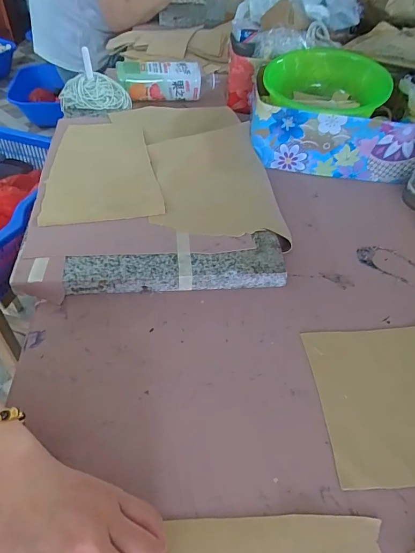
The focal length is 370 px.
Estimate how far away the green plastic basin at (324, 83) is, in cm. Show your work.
Endpoints: (262, 73), (393, 86)
Physical size ≈ 20.6 cm
Size in the image = √((393 - 262)² + (86 - 73)²) = 132 px
Distance = focal length · physical size / size in the image = 370 · 20.6 / 132 = 57.7 cm
